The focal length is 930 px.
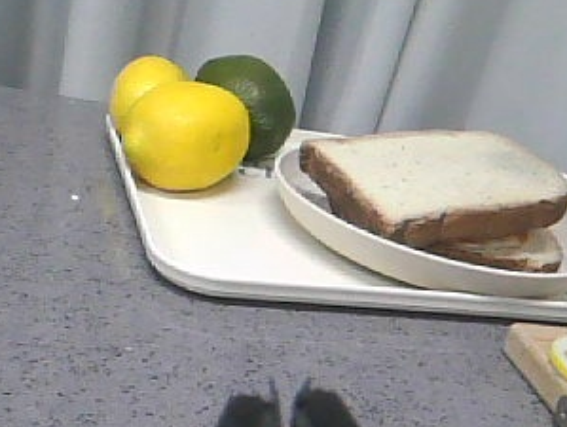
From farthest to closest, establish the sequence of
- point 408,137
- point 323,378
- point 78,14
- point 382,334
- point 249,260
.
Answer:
point 78,14
point 408,137
point 249,260
point 382,334
point 323,378

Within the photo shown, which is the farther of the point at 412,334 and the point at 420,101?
the point at 420,101

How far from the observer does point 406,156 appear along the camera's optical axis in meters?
0.55

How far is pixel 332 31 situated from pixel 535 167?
243 millimetres

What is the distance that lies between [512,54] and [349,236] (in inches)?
14.85

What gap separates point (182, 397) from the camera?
343 mm

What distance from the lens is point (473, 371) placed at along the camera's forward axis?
419 mm

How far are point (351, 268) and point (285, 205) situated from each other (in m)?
0.06

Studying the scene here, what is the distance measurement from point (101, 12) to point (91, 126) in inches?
3.66

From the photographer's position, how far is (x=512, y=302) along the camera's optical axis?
48.0cm

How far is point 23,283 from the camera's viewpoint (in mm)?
404

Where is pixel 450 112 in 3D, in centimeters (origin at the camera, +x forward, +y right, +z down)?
(79.8, 14.3, -8.6)

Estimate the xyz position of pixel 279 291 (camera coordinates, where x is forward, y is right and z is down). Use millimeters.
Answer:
(433, -2, 36)

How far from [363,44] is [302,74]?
2.10 inches

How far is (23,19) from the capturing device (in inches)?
27.53

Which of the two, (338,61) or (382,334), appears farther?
(338,61)

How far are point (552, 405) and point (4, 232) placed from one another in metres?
0.27

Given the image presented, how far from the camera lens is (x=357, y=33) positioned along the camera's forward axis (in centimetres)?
72.8

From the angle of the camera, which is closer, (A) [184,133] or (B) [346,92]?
(A) [184,133]

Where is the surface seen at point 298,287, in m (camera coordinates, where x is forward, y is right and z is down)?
(0.435, 0.007, 0.035)

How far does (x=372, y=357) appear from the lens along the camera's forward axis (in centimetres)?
40.7

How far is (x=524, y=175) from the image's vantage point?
546 millimetres

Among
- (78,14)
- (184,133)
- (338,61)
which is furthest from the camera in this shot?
(338,61)
